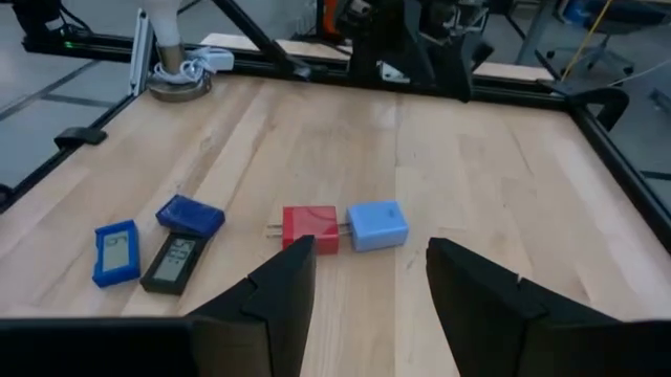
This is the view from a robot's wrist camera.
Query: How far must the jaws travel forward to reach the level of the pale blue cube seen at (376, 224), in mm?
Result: Ignoring sideways offset, the pale blue cube seen at (376, 224) is ahead of the fingertips along the tool axis by 214 mm.
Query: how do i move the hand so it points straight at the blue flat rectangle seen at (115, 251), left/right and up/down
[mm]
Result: In the plane at right angles to the fingers, the tool must move to align with the blue flat rectangle seen at (115, 251) by 220 mm left and 110 mm down.
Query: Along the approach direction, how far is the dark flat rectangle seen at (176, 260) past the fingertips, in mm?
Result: Along where the gripper points, the separation between its tips and the dark flat rectangle seen at (176, 260) is 176 mm.
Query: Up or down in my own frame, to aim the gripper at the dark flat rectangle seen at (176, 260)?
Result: For pointing at the dark flat rectangle seen at (176, 260), the required vertical shift in gripper coordinates is down.
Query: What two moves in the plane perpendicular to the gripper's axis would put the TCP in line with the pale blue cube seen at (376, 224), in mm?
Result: To line the gripper up with the pale blue cube seen at (376, 224) in its own frame, it should move 28 mm right and 97 mm down.
